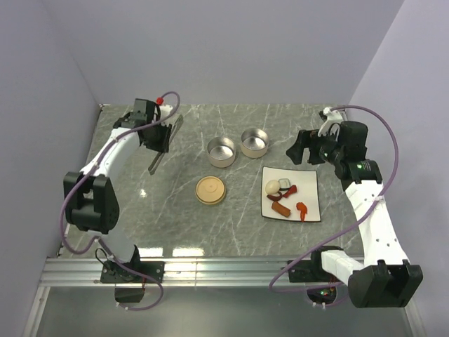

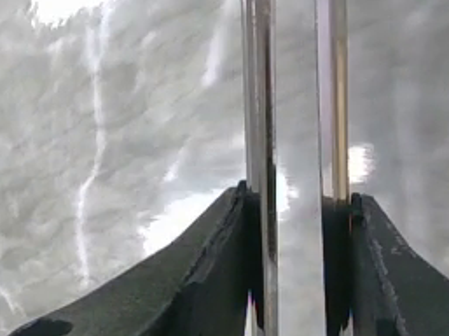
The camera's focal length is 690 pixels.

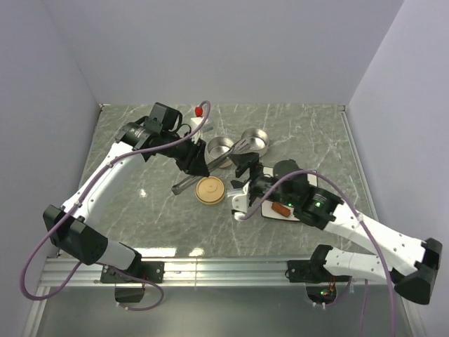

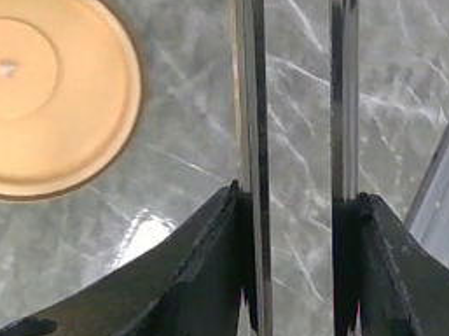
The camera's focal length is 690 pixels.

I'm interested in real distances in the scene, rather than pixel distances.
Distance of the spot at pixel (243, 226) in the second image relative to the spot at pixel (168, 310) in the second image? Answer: 4.6 centimetres
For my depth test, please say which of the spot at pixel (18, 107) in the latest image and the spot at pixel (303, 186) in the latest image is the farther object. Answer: the spot at pixel (303, 186) in the latest image
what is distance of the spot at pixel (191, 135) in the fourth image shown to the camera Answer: 39.3 centimetres
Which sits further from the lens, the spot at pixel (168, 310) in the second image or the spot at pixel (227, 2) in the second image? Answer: the spot at pixel (227, 2) in the second image
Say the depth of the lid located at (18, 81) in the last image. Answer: 33.8 centimetres
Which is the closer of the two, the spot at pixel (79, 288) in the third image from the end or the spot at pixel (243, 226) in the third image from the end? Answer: the spot at pixel (243, 226) in the third image from the end
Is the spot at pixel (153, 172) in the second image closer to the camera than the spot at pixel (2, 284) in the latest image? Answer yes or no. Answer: yes
